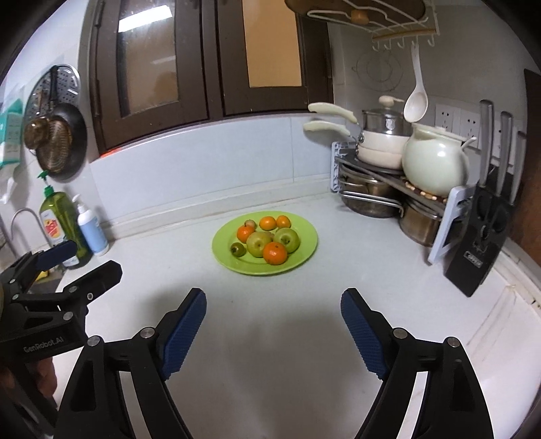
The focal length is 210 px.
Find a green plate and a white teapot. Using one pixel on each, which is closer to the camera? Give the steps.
Green plate: at (247, 264), depth ≈ 37.6 cm
White teapot: at (434, 159), depth ≈ 27.0 cm
Depths: 27.0 < 37.6
Closer: white teapot
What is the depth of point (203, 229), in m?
0.518
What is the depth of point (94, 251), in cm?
42.7
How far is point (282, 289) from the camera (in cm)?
33.7
